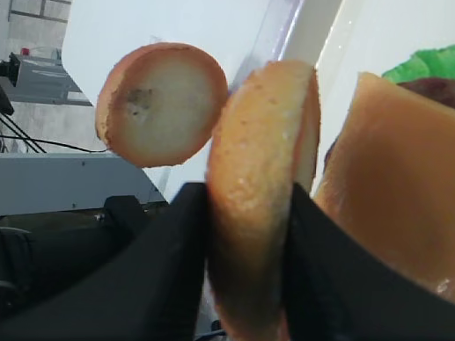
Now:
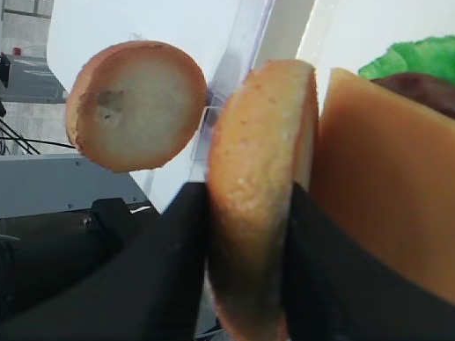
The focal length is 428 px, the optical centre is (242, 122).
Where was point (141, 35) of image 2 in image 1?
[161, 38]
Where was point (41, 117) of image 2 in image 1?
[42, 118]
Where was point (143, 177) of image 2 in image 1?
[158, 175]
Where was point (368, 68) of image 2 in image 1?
[391, 73]
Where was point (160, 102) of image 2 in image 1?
[184, 101]
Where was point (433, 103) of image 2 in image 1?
out of view
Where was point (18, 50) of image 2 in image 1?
[26, 50]
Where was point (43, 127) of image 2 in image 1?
[44, 128]
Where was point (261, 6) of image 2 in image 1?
[285, 13]
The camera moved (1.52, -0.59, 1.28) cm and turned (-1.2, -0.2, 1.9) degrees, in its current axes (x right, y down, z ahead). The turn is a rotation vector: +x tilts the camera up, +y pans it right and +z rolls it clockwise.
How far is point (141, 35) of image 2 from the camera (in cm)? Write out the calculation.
In image 1: (161, 38)
Lens distortion: small
With the camera's turn undone = (161, 38) rotated by (1.2, 0.2, -1.9) degrees = (159, 31)
Disparity in x = 159 - 141 = 18 px
Pixels from centre = 159 - 242 = -83 px
Depth = (focal length * move right - pixels from centre * move ahead) / disparity = (428 * 1.52 - (-83) * 1.28) / 18 = (650.56 - (-106.24)) / 18 = 756.8 / 18 = 42.0 cm
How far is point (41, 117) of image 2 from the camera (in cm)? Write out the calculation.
In image 1: (42, 118)
Lens distortion: small
With the camera's turn undone = (42, 118) rotated by (1.2, 0.2, -1.9) degrees = (44, 116)
Disparity in x = 44 - 41 = 3 px, too small to triangulate
Estimated depth ≈ 353.4 cm
